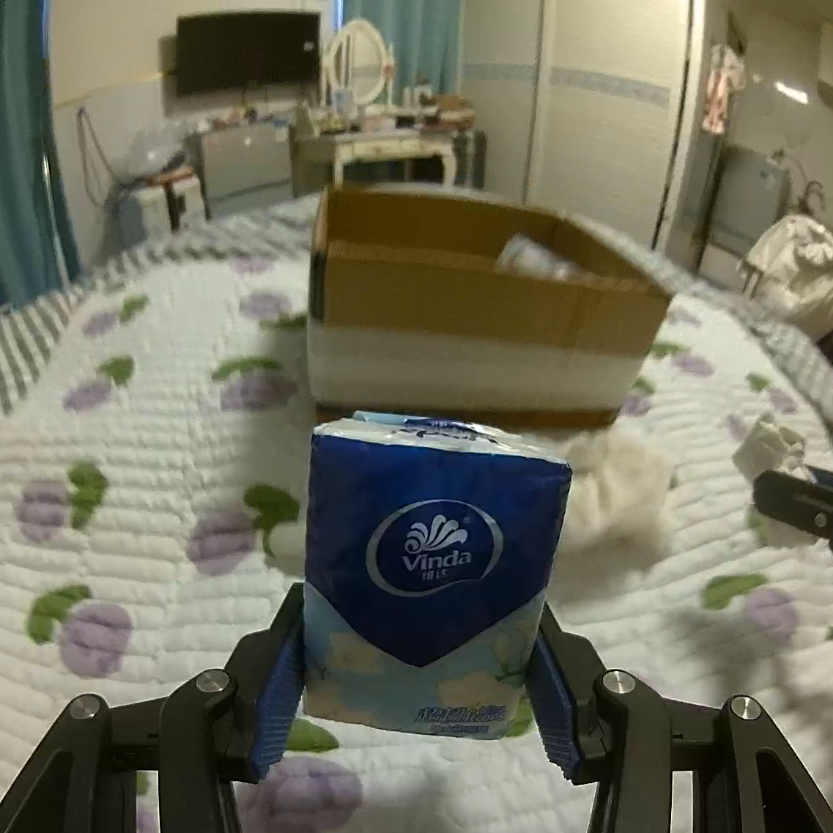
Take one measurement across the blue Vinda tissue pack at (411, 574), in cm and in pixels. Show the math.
Actual size ≈ 4.7 cm
Edges: (305, 564), (545, 587)
Size in the image = √((545 − 305)² + (587 − 564)²) = 241 px
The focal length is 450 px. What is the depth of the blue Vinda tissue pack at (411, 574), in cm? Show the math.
Distance from the camera = focal length × actual size ÷ size in the image = 450 × 4.7 ÷ 241 = 8.8 cm
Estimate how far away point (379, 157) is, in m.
1.703
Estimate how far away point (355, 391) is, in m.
0.243
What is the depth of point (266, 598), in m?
0.201
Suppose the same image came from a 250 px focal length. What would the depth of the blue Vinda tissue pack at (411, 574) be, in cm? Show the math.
Distance from the camera = focal length × actual size ÷ size in the image = 250 × 4.7 ÷ 241 = 4.9 cm
